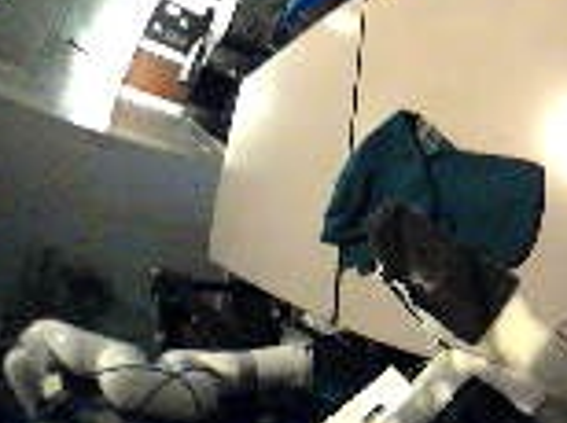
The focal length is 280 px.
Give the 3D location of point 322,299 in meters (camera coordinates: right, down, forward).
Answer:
(0.071, 0.179, 0.567)

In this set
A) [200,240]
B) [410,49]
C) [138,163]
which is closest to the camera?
[410,49]

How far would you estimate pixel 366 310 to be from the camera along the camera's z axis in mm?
468

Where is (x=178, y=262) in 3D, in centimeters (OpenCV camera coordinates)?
(-87.6, 44.1, 238.2)

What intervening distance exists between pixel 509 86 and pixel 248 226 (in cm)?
80.2

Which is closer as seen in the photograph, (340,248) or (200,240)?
(340,248)

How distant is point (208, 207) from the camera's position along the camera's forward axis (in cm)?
237.6

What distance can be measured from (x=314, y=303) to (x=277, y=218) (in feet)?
0.85

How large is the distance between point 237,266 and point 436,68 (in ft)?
2.68

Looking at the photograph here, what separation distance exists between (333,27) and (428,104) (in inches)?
18.75

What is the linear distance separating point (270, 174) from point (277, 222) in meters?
0.16

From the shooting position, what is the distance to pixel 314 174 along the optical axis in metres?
0.65

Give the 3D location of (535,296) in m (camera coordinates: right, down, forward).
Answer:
(0.278, 0.118, 0.240)

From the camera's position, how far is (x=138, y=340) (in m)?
2.35

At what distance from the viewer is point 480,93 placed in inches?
12.48

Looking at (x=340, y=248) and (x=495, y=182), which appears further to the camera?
(x=340, y=248)

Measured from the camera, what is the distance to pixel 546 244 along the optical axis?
235 millimetres

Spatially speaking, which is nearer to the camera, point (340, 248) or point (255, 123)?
point (340, 248)

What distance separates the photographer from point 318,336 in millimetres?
664

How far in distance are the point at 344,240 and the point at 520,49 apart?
0.41 m

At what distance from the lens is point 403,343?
0.40 meters

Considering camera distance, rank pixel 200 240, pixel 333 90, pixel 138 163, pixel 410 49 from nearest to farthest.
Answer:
pixel 410 49 < pixel 333 90 < pixel 138 163 < pixel 200 240

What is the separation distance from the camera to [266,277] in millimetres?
771
